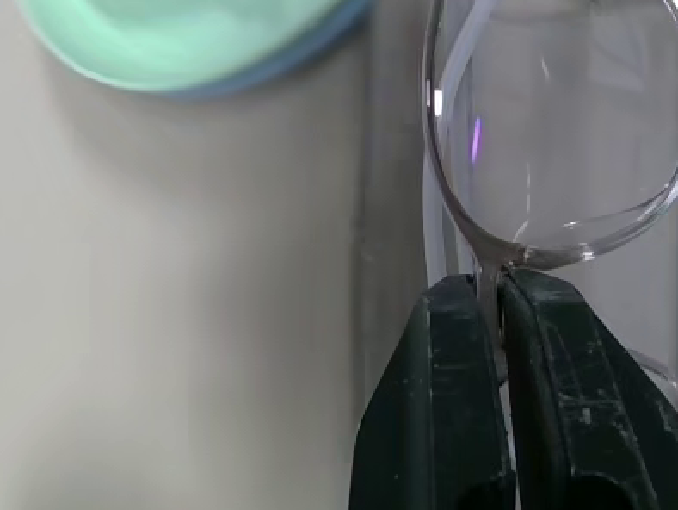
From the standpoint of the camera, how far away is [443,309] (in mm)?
84

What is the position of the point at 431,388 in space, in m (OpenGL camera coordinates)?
(0.010, -0.014, -0.070)

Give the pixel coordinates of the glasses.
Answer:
(558, 112)

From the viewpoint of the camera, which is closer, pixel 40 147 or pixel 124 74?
pixel 124 74

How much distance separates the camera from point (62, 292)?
0.29 metres

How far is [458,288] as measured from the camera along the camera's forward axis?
0.09 meters

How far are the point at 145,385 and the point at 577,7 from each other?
198mm

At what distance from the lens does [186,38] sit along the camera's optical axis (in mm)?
228

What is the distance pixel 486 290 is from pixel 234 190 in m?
0.15

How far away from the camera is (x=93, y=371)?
27.8 centimetres

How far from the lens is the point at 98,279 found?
277 millimetres

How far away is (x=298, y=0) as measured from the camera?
0.666 ft

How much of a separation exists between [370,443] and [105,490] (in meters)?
0.24

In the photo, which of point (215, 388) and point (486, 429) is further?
point (215, 388)

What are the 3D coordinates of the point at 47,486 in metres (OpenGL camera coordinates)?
(-0.117, -0.094, -0.294)

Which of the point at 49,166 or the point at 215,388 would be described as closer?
the point at 215,388

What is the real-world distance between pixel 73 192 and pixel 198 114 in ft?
0.24

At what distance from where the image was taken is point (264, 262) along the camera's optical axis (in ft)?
0.76
